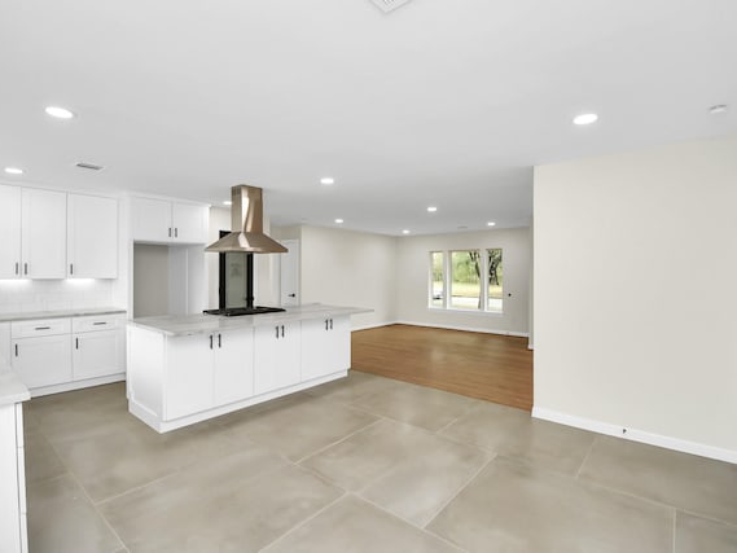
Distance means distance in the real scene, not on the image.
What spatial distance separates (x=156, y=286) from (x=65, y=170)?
2.33m

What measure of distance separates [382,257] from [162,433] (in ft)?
23.7

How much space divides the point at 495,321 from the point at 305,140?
702cm

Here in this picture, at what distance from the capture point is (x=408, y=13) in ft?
4.83

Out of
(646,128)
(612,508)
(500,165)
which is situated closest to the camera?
(612,508)

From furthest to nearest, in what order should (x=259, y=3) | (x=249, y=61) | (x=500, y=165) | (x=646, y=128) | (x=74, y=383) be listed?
(x=74, y=383) → (x=500, y=165) → (x=646, y=128) → (x=249, y=61) → (x=259, y=3)

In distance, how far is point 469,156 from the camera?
332cm

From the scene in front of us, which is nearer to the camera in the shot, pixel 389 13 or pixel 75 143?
pixel 389 13

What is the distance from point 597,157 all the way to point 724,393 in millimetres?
2019

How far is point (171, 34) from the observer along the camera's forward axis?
5.33ft

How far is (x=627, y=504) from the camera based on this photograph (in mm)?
2249

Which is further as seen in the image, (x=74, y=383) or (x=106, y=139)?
(x=74, y=383)

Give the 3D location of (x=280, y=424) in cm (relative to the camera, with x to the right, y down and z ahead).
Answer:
(-79, 134, 347)

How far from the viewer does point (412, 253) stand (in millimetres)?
10069

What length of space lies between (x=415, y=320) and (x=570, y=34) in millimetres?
8719

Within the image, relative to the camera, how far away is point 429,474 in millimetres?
2593

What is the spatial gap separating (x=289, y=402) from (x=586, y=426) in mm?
2825

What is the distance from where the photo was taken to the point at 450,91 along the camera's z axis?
2118mm

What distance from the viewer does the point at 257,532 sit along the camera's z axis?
2.02 meters

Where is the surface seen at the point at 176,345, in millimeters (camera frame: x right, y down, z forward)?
(-1656, 594, 3332)

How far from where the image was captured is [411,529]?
2.04 meters

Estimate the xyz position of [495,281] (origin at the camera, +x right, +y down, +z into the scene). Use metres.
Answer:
(2.98, 0.12, 8.90)

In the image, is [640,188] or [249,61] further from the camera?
[640,188]
